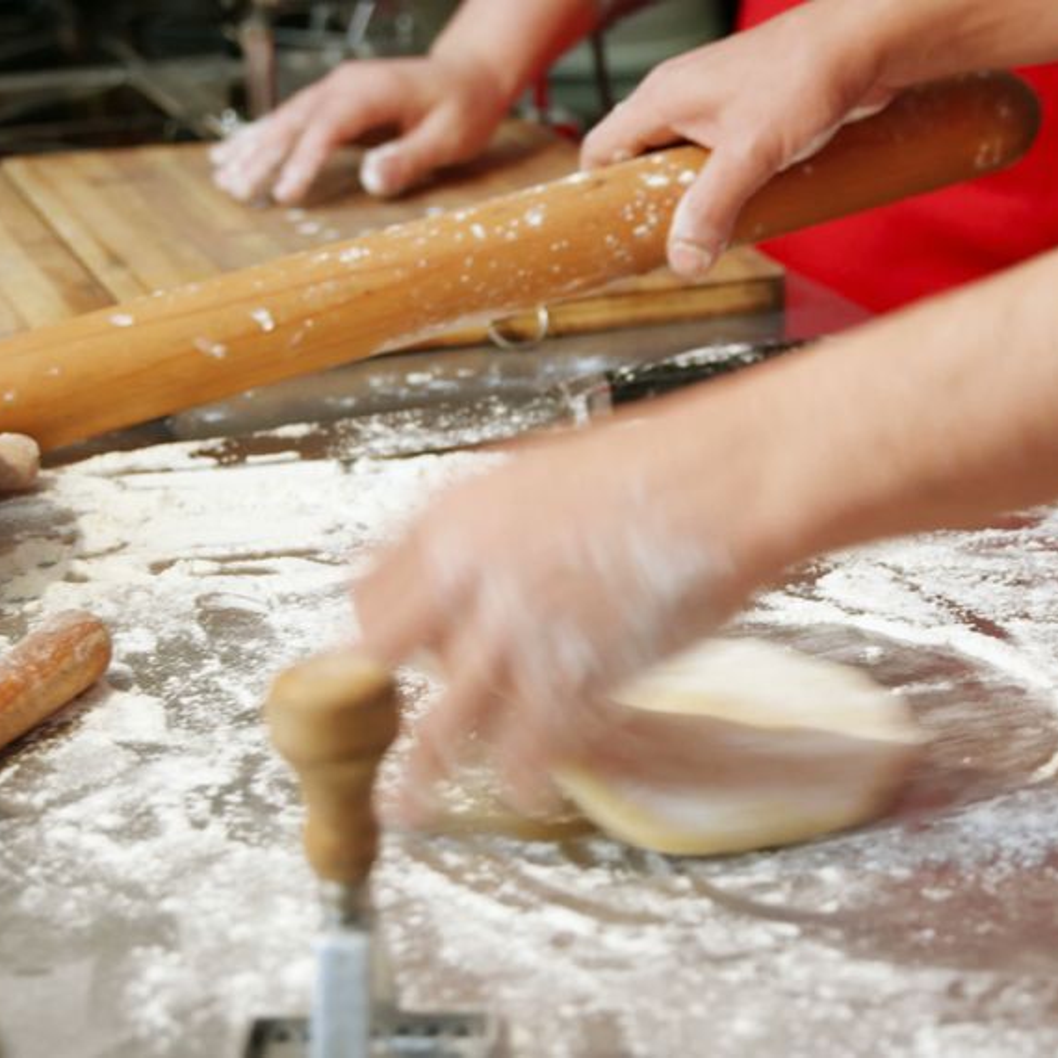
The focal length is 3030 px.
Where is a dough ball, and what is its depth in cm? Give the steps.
Location: (754, 752)
Opposite edges: (563, 784), (916, 724)
Span in the image = √((916 − 563)² + (784 − 724)²) = 358 px
Real span ≈ 13.8 cm
Depth = focal length × real span ÷ span in the image = 3030 × 13.8 ÷ 358 = 116.8 cm
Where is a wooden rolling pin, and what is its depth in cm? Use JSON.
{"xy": [463, 268], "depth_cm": 148.3}
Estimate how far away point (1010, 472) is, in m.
1.02
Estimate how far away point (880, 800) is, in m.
1.15
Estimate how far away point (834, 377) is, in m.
1.02
